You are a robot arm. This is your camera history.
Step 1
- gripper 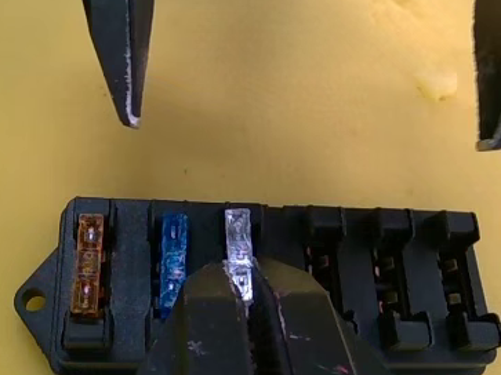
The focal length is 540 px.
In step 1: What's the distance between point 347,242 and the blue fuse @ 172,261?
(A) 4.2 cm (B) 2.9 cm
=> A
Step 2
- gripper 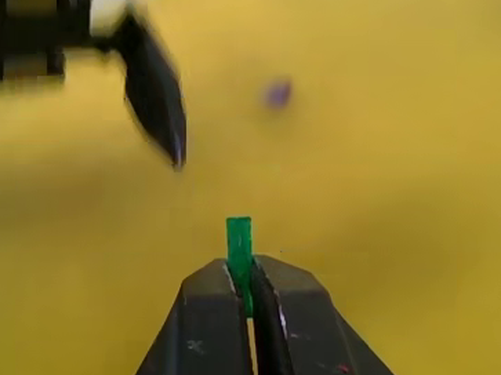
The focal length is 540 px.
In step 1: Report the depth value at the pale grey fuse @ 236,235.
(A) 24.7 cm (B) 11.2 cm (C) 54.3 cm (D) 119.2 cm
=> B
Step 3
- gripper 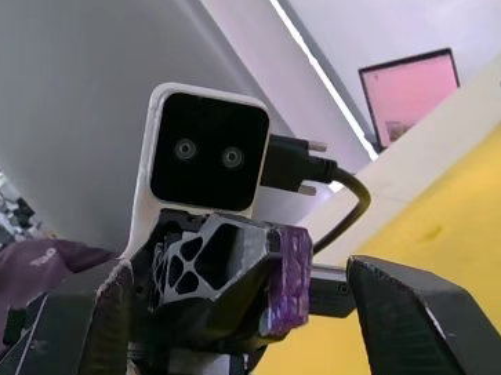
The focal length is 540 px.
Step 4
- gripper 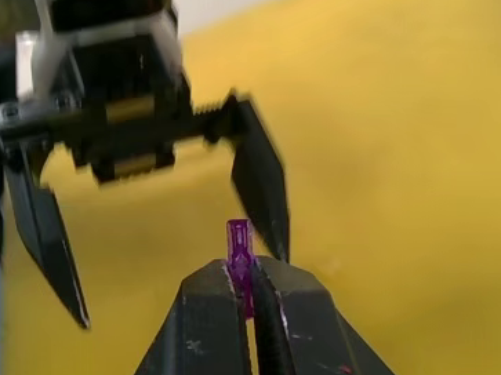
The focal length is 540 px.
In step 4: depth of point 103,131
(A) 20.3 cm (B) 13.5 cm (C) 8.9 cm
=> A
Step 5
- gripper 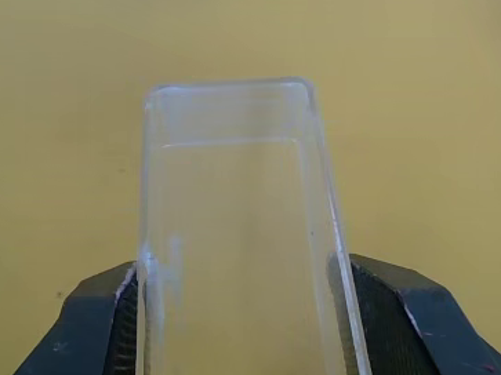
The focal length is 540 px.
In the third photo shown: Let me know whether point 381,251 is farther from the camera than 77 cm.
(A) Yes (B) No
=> B
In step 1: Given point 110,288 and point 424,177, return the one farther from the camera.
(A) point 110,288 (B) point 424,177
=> B
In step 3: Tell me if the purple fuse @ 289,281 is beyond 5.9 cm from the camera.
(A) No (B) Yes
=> B
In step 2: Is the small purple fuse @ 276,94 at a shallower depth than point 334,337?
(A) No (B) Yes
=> A
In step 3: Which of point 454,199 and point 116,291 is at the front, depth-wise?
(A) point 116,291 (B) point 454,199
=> A
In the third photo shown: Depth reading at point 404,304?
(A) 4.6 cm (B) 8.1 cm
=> B
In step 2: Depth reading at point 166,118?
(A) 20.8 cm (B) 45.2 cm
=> A
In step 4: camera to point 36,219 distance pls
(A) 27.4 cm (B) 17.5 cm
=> B
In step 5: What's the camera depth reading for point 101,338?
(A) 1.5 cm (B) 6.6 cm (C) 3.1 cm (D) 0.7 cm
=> B
